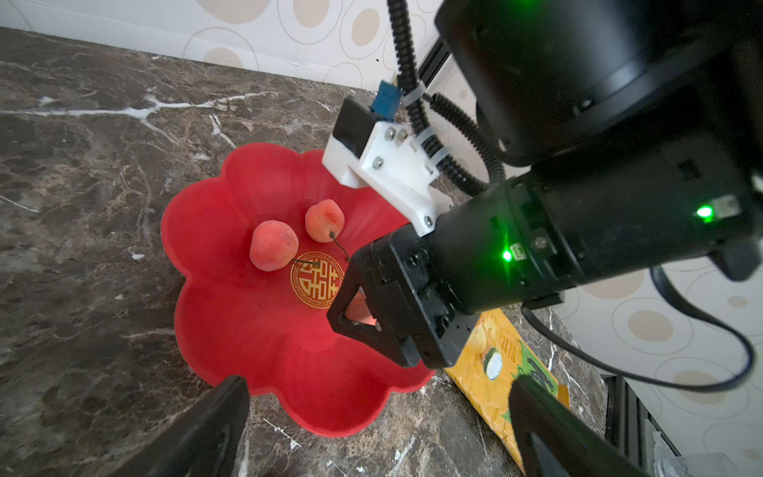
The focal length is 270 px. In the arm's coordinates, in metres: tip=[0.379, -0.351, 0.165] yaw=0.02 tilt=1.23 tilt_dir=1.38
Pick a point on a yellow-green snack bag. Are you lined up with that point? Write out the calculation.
Yellow-green snack bag: pixel (496, 363)
Going straight down, the gripper lands at: (270, 436)
Gap right in the picture ≈ 0.243 m
Gap up in the picture ≈ 0.079 m
Picture right, in the arm's axes = (cos(yaw), sin(yaw)) = (cos(0.02), sin(0.02)) = (1.000, 0.020)
Picture up, in the arm's axes = (-sin(yaw), cos(yaw)) = (-0.020, 1.000)
Move = gap right * picture right + gap up * picture up = 0.243 * (1.000, 0.020) + 0.079 * (-0.020, 1.000) = (0.241, 0.084) m
New position = tip + move = (0.379, -0.351) + (0.241, 0.084) = (0.620, -0.267) m
Distance to move = sqrt(0.241^2 + 0.084^2) = 0.255 m
Lined up (within 0.02 m)? 0.255 >= 0.02, so no
